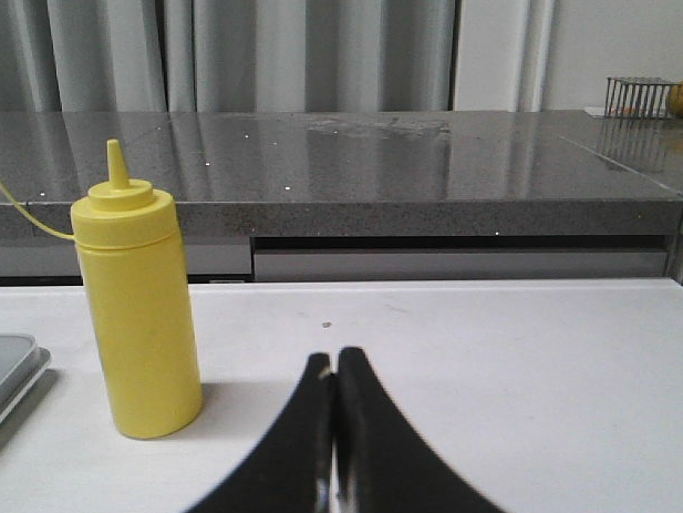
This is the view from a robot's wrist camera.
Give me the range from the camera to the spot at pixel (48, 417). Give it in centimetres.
Around 40.0 centimetres
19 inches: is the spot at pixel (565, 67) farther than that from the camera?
Yes
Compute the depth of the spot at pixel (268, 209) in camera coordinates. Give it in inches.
Around 22.2 inches
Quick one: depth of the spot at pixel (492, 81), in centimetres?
Around 110.8 centimetres
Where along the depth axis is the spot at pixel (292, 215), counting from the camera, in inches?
Around 22.3 inches
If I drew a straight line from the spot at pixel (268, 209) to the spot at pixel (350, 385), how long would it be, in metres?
Around 0.480 metres
